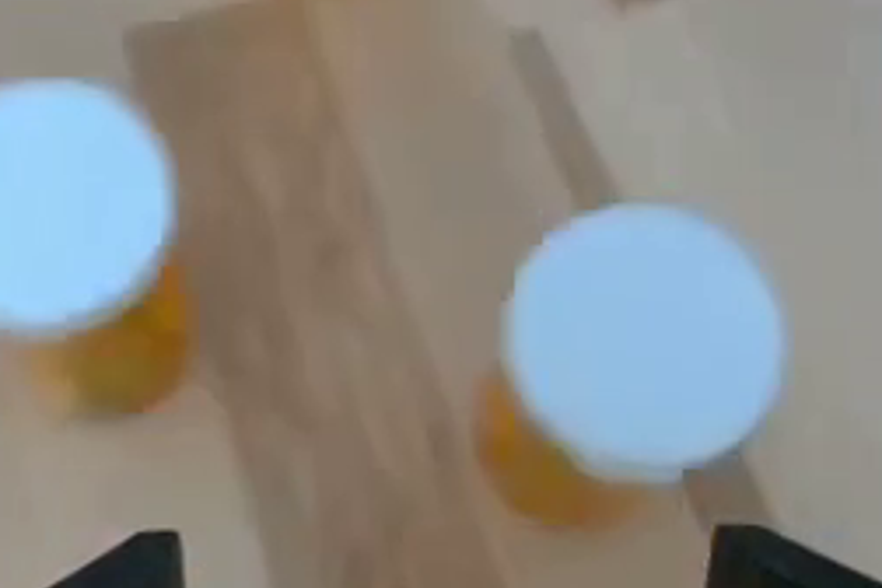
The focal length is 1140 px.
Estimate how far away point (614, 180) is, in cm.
26.6
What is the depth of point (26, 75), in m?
0.27
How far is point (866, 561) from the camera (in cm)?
23.9
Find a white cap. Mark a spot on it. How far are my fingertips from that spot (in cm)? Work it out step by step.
Where the fingertips would meet: pixel (460, 579), depth ≈ 11.0 cm
White cap: pixel (645, 337), depth ≈ 18.3 cm
Forward = object depth - fingertip depth = 18.3 - 11.0 = 7.3 cm
Right of the fingertips ≈ 3.7 cm
Down from the fingertips ≈ -2.6 cm
Straight-line distance = sqrt(forward^2 + right^2 + down^2) = sqrt(7.3^2 + 3.7^2 + (-2.6)^2) = 8.6 cm
